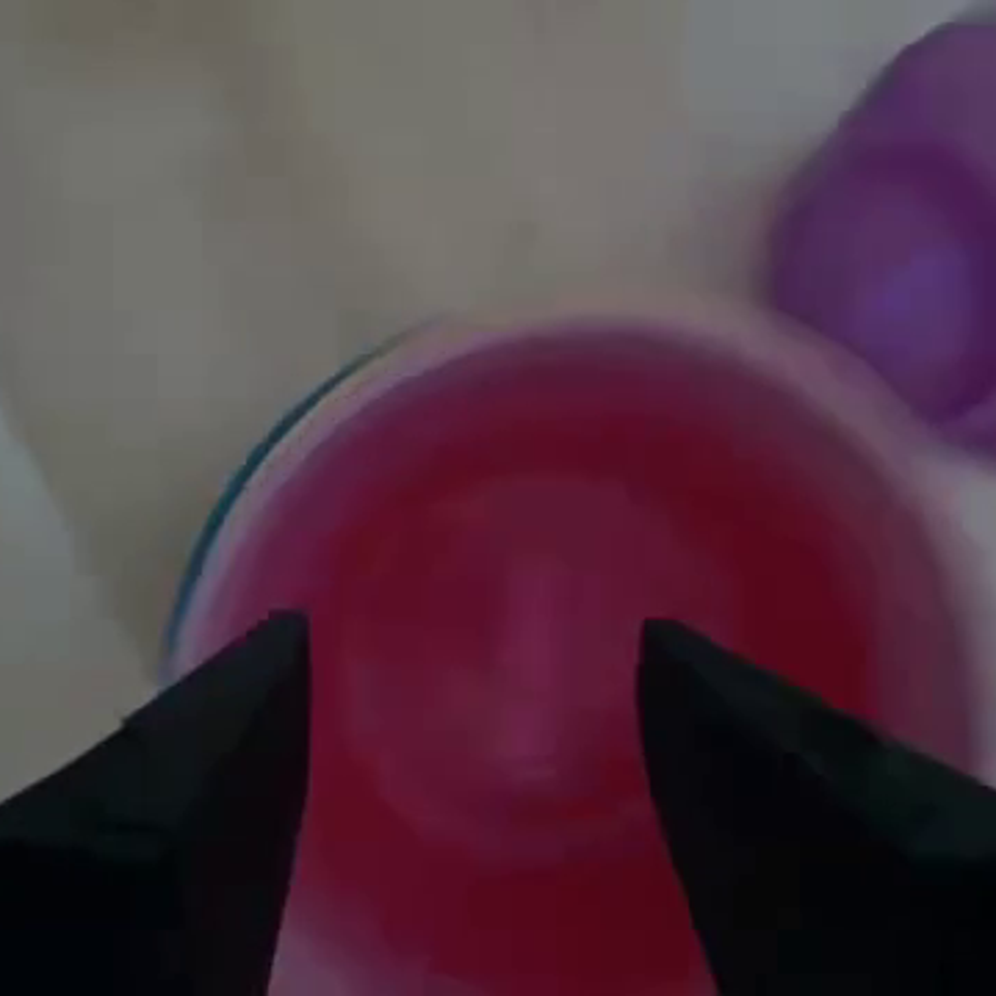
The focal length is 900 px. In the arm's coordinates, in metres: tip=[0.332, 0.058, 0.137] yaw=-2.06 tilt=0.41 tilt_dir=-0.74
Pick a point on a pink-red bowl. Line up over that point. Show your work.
Pink-red bowl: at (604, 610)
Where the gripper would land: (363, 589)
Error right in the picture ≈ 0.052 m
Error up in the picture ≈ -0.003 m
Picture right, in the arm's axes = (cos(yaw), sin(yaw)) = (cos(-2.06), sin(-2.06)) = (-0.470, -0.883)
Picture up, in the arm's axes = (-sin(yaw), cos(yaw)) = (0.883, -0.470)
Move = error right × picture right + error up × picture up = 0.052 × (-0.470, -0.883) + (-0.003) × (0.883, -0.470) = (-0.027, -0.045) m
Goal = tip + move = (0.332, 0.058) + (-0.027, -0.045) = (0.305, 0.013) m
Distance to move = √((-0.027)² + (-0.045)²) = 0.052 m
Lined up before the move (within 0.02 m)? 0.052 ≥ 0.02, so no
